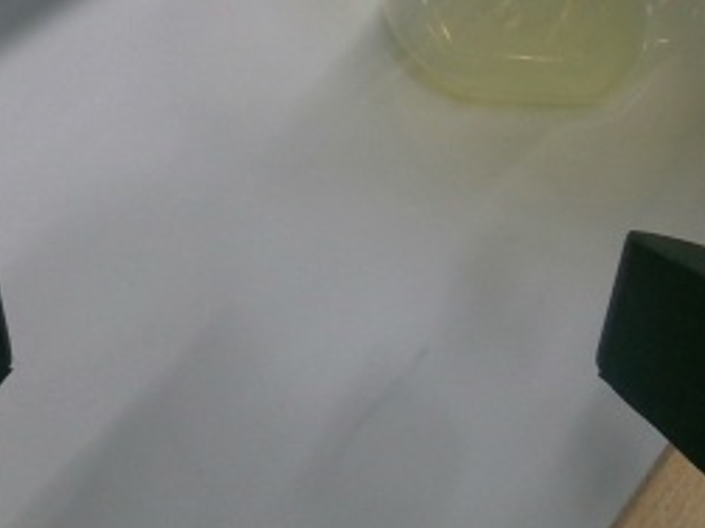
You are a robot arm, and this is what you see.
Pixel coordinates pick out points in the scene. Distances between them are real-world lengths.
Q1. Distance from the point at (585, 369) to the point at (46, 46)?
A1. around 0.169 m

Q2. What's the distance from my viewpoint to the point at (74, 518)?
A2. around 0.111 m

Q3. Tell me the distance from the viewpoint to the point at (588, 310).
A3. around 0.142 m

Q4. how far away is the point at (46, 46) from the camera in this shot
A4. around 0.172 m

